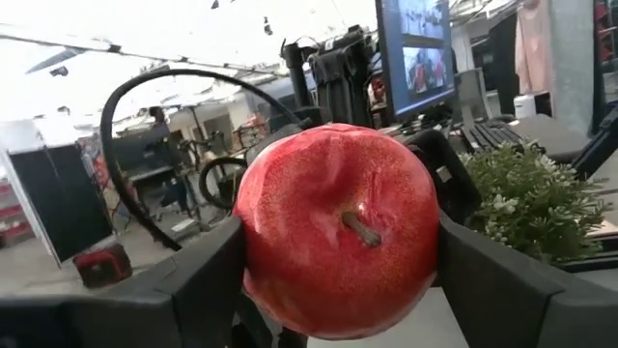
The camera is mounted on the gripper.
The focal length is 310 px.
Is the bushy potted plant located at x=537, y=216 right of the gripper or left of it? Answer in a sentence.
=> Relative to my fingers, the bushy potted plant located at x=537, y=216 is on my right.
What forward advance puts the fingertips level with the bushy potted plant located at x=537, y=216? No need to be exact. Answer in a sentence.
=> Only counting the approach direction, the bushy potted plant located at x=537, y=216 is forward of the fingertip plane by 7in.
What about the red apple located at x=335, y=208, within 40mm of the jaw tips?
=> yes
